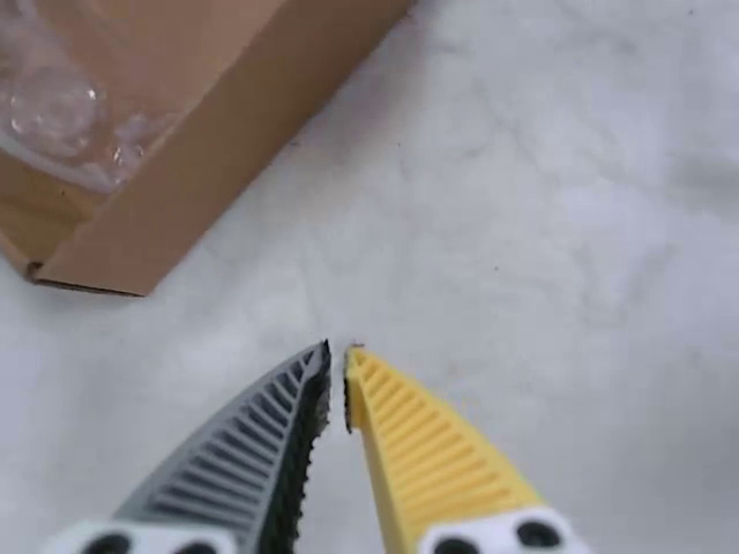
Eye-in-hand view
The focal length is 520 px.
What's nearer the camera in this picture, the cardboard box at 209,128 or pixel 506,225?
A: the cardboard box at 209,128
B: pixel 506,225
A
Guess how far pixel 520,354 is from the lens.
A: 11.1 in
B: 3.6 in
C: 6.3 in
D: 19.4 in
C
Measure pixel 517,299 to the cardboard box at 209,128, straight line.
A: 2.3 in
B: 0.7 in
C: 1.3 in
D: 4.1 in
D
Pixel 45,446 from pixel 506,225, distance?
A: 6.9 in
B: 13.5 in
A
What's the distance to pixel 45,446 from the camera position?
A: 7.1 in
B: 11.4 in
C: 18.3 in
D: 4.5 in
A
